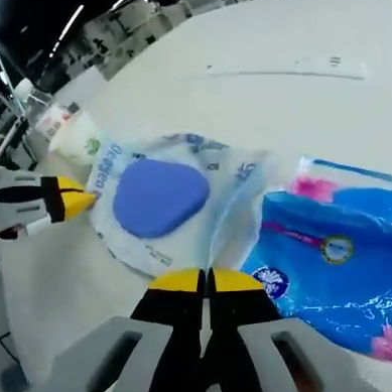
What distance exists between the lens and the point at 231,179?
15.6 cm

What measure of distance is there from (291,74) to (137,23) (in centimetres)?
509.3

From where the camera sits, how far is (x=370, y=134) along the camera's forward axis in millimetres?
123

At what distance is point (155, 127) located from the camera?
0.274 metres

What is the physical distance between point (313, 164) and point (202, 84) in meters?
0.210

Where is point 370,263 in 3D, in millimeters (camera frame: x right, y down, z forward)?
(89, 39, 80)

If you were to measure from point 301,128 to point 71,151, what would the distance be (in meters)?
0.243

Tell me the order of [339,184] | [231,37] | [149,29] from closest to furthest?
[339,184] < [231,37] < [149,29]

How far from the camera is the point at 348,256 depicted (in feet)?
0.291

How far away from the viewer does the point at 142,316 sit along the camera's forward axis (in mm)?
71

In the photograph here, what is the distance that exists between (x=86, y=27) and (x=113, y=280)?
5.492m

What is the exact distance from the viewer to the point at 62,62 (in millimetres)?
3416

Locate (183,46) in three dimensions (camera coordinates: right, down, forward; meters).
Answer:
(-0.037, -0.384, 0.455)

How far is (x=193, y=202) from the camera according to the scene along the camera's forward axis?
0.162m

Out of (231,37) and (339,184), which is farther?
(231,37)

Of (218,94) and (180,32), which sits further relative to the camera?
(180,32)

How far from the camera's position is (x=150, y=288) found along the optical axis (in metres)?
0.091
